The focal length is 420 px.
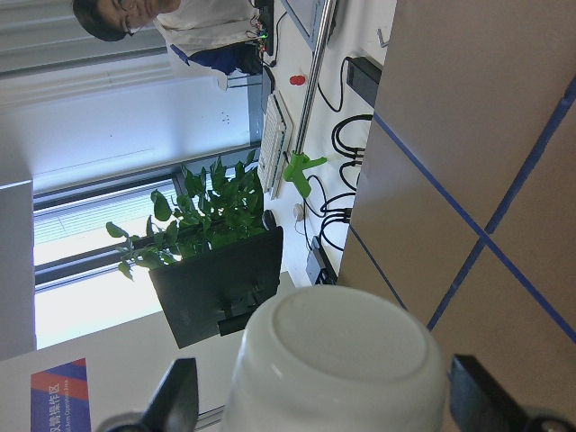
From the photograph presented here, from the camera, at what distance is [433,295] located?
576mm

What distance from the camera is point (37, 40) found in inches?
116.06

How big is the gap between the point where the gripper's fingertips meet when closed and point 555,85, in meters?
0.309

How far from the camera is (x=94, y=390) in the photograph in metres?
2.314

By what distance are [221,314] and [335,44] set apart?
2.510 ft

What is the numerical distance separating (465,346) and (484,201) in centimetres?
21.0

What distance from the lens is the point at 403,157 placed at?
1.819ft

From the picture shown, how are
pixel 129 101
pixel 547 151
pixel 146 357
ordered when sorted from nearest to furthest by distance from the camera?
pixel 547 151 < pixel 146 357 < pixel 129 101

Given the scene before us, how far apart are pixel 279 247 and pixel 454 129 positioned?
641 millimetres

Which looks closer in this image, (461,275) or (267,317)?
(267,317)

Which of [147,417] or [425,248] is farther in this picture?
[425,248]

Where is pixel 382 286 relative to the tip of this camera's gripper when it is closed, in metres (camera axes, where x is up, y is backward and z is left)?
(-0.064, -0.558, -0.146)

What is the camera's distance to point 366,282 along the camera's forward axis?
77.3 cm

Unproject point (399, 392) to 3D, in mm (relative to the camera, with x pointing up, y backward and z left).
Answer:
(-49, -115, -30)

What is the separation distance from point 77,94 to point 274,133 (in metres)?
2.712

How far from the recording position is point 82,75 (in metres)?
3.182

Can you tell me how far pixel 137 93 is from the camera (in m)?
3.426

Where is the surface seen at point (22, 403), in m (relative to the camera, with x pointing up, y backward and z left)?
(-1.023, -2.260, 1.458)

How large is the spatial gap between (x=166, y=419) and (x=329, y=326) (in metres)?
0.056

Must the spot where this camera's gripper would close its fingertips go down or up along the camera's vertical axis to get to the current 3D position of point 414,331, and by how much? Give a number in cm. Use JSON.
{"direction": "up", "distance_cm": 2.0}

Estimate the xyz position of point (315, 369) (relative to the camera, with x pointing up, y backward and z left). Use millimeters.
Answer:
(-44, -120, -7)

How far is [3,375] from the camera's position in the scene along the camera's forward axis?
7.793 feet

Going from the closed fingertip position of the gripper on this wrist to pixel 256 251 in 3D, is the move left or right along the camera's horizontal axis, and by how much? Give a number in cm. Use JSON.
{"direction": "left", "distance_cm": 9.1}

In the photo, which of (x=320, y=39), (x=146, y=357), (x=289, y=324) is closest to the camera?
(x=289, y=324)

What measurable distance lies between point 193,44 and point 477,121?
48.99 inches

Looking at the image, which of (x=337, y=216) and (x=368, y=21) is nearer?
(x=368, y=21)

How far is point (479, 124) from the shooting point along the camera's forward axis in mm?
417
